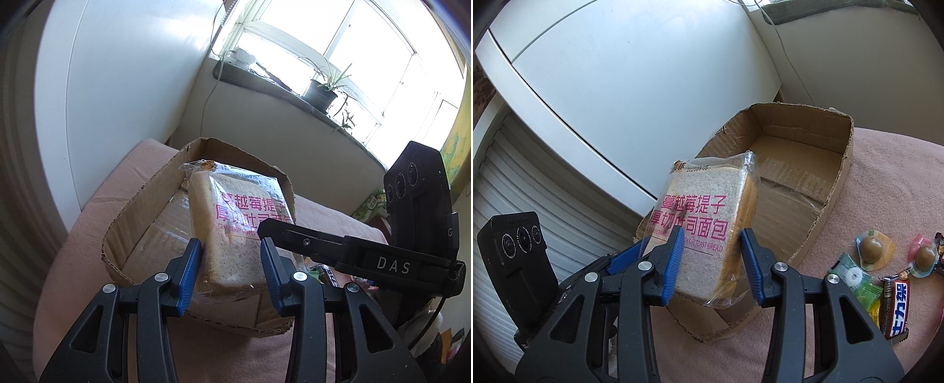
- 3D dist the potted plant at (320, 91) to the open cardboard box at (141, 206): 31.6 inches
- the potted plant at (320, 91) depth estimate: 24.4 inches
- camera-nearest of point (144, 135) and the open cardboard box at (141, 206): the open cardboard box at (141, 206)
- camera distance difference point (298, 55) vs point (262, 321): 33.8 inches
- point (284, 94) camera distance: 24.2 inches
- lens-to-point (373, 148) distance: 58.3 inches
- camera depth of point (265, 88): 23.8 inches
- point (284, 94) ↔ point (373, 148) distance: 63.1 inches
